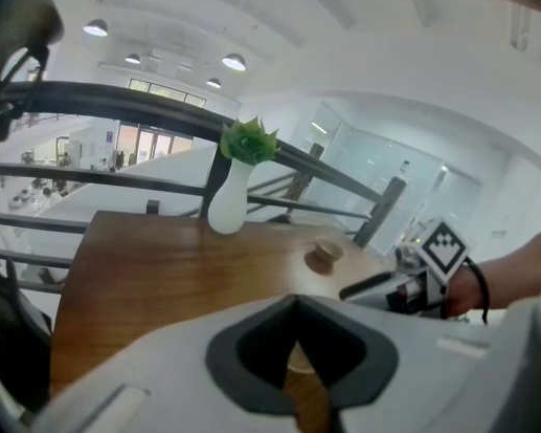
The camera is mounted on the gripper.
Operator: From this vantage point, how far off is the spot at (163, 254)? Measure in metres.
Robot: 0.31m.
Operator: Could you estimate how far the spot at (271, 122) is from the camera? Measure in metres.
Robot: 3.84m.
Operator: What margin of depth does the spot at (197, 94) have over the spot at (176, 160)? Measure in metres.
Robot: 3.61m.
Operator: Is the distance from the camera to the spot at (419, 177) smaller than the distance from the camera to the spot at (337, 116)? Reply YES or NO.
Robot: YES.
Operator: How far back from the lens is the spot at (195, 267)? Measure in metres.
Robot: 0.31m.
